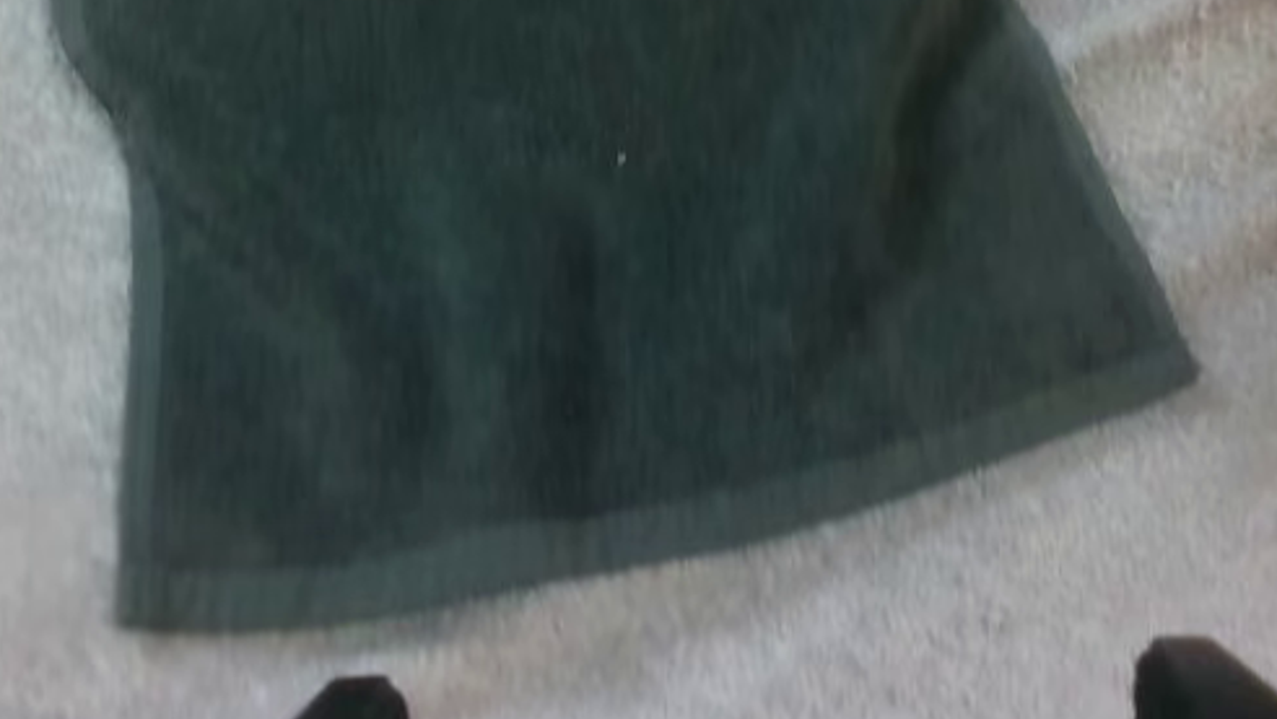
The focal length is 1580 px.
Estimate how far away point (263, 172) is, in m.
0.40
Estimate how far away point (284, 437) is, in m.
0.38
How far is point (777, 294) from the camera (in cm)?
41.3
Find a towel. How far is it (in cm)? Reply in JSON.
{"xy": [619, 188], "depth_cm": 42.0}
